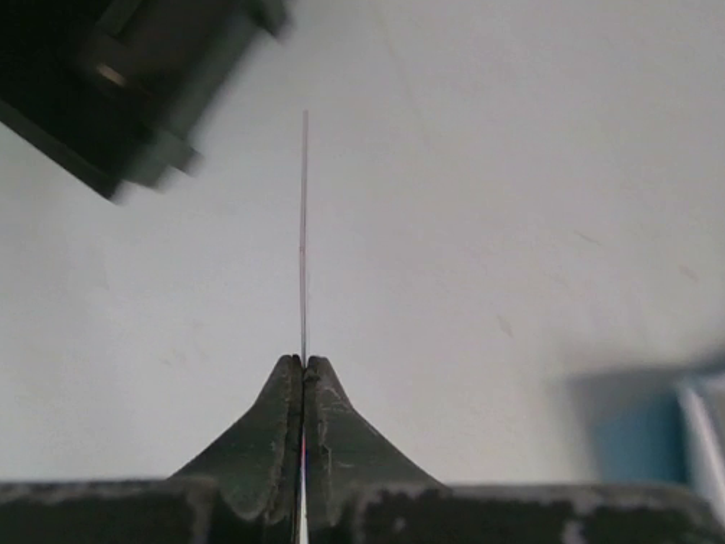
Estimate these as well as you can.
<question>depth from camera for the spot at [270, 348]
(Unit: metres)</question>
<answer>Estimated at 0.366 meters.</answer>
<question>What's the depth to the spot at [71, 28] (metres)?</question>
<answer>0.322 meters.</answer>
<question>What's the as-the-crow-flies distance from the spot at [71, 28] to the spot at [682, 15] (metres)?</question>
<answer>Just about 0.331 meters.</answer>
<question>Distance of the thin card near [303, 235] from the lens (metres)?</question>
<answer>That's 0.364 meters.</answer>
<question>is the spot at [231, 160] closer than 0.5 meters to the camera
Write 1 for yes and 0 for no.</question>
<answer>1</answer>
